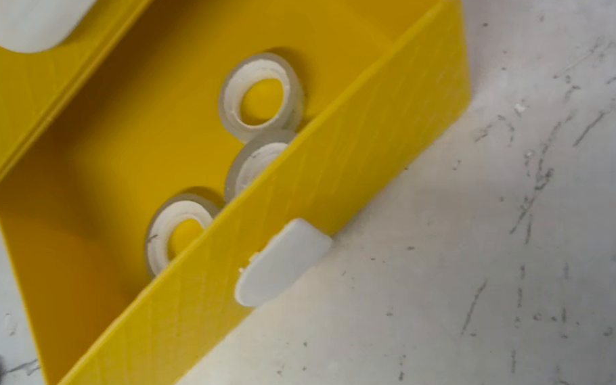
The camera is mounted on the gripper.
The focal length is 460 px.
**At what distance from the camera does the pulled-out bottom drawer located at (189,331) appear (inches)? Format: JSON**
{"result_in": 6.9}

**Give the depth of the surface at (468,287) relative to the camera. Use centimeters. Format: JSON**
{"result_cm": 17.6}

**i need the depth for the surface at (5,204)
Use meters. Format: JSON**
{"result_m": 0.198}

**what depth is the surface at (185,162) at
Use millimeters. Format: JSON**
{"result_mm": 234}

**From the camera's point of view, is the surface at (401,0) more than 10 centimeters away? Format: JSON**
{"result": true}

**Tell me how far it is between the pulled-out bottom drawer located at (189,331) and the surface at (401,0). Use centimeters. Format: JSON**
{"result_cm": 13.7}

